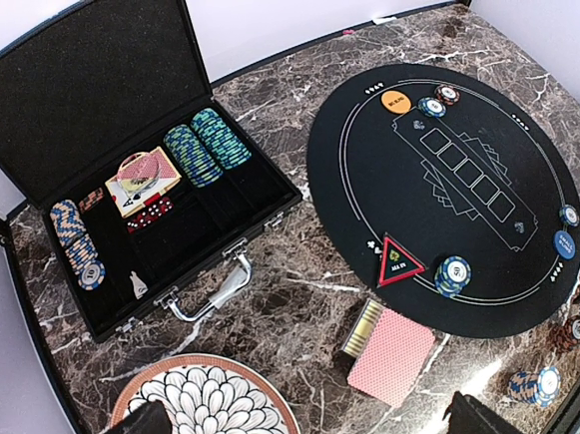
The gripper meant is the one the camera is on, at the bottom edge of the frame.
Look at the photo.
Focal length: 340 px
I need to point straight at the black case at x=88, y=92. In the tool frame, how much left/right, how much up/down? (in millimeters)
Left 260 mm / up 116 mm
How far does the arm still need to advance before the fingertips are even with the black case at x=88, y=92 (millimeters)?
311 mm
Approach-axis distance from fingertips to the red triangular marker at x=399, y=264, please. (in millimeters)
294 mm
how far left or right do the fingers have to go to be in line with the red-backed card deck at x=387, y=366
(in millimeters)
Right 86 mm
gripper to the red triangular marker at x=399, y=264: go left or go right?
Right
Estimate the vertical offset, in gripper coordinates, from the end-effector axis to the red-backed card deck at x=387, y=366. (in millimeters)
Down 165 mm
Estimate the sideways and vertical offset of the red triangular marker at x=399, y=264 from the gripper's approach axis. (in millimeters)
Right 116 mm / down 103 mm
